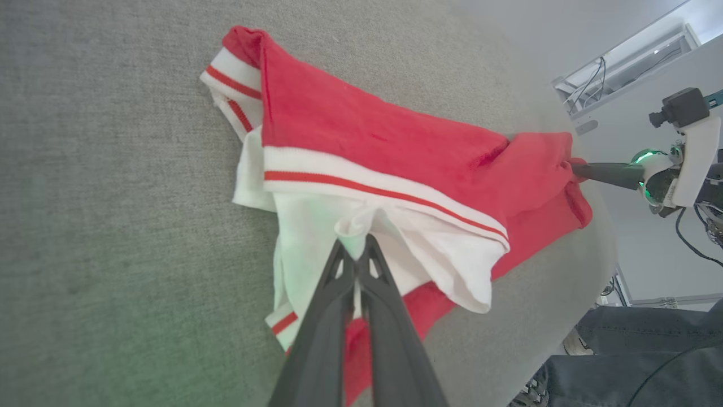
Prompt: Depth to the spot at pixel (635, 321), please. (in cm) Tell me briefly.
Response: Maybe 89 cm.

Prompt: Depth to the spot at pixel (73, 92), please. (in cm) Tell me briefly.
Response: Maybe 12 cm.

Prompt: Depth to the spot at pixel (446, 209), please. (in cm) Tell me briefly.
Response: Maybe 20 cm.

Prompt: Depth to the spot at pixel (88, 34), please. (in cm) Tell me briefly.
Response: Maybe 13 cm.

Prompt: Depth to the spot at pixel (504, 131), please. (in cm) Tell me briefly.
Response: Maybe 30 cm.

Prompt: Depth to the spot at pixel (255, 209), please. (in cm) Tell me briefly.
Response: Maybe 15 cm.

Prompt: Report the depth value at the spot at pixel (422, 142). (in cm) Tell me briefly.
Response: I'd say 20 cm.

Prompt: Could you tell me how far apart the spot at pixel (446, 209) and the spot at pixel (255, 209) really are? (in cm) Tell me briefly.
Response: Around 13 cm, point to point.

